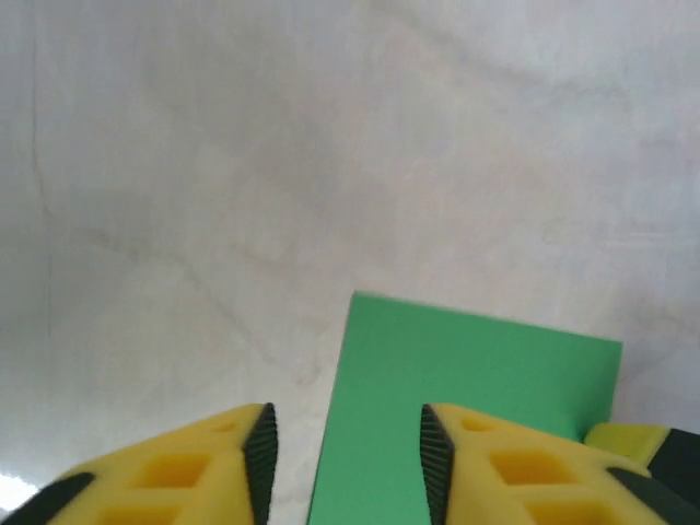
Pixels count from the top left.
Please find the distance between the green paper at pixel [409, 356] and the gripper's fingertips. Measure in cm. Approx. 8.6 cm.
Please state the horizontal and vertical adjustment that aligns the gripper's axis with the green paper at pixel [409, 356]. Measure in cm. Right 2.6 cm and down 3.8 cm.
